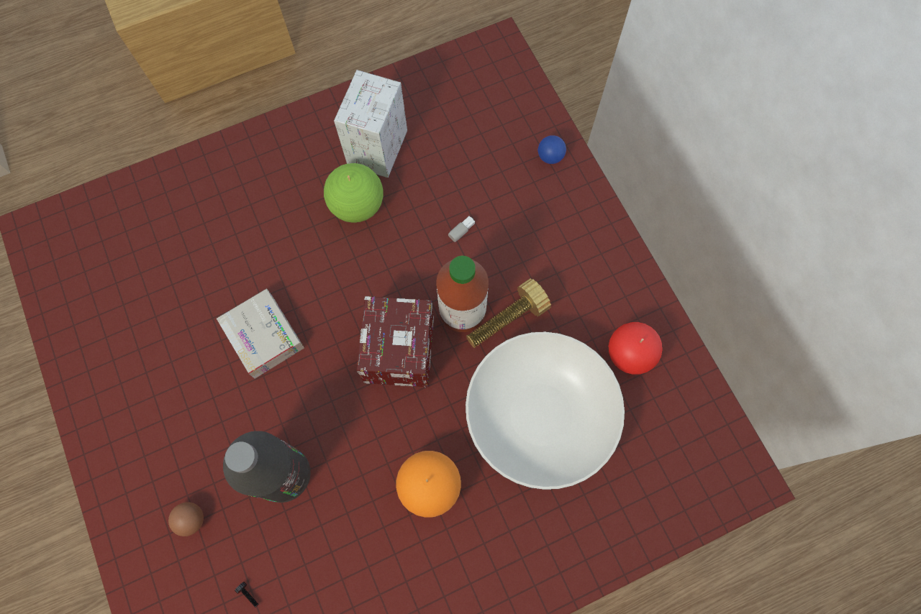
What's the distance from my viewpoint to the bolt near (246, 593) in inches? 34.3 inches
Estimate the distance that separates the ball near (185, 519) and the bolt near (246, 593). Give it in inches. 4.5 inches
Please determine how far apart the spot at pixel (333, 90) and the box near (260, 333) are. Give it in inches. 15.6 inches
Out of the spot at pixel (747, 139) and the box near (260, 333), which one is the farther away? The spot at pixel (747, 139)
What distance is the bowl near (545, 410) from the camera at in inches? 37.1 inches
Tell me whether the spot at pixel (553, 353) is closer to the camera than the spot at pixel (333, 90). Yes
